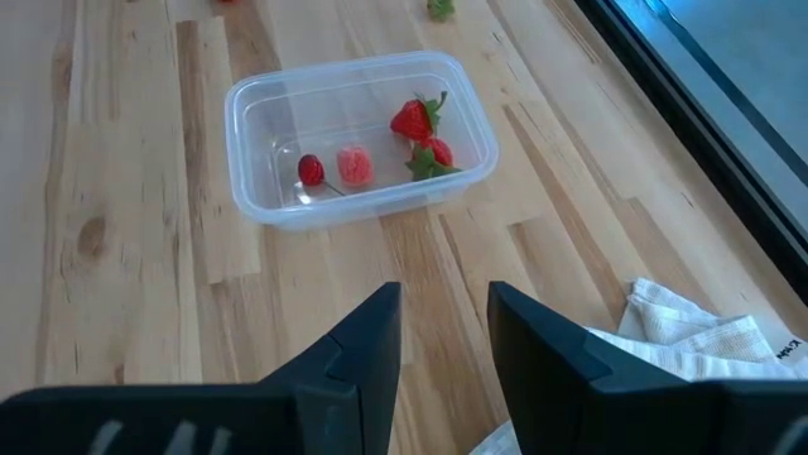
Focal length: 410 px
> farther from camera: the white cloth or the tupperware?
The tupperware
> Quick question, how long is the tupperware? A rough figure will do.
Around 18 cm
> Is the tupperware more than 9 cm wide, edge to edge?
Yes
